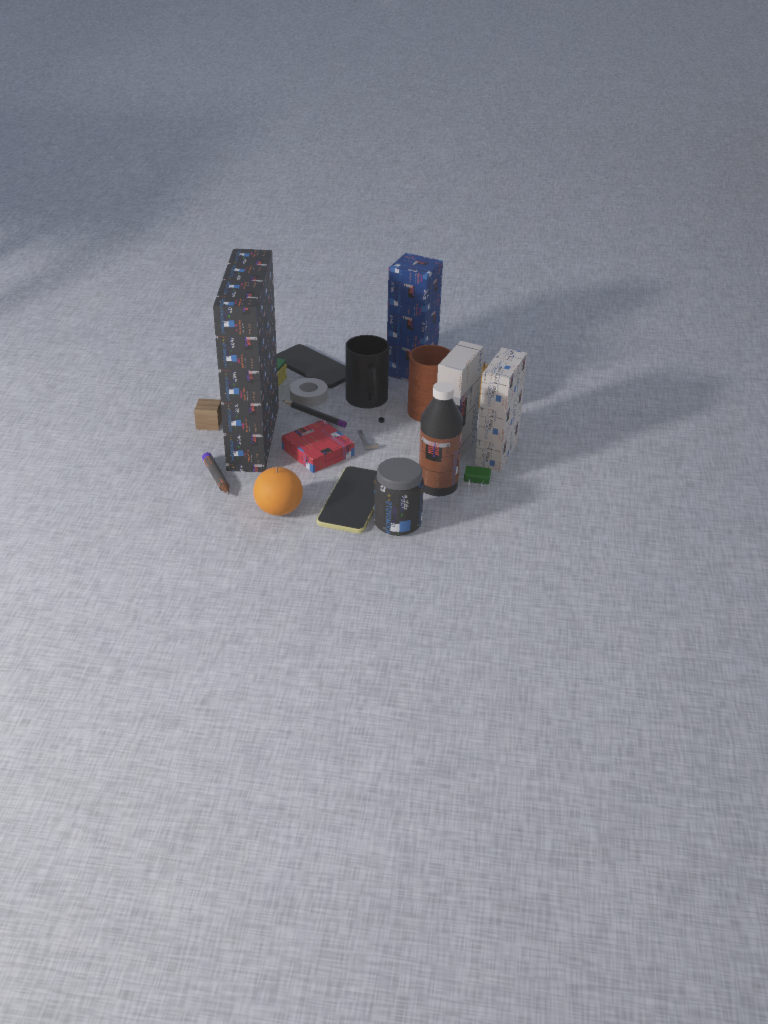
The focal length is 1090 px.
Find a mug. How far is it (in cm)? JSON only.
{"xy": [366, 371], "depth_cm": 179.7}
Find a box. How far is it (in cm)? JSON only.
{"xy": [317, 445], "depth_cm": 170.0}
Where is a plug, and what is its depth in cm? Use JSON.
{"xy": [477, 475], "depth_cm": 166.4}
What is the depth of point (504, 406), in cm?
162.8
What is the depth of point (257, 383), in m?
1.589
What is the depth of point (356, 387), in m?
1.820
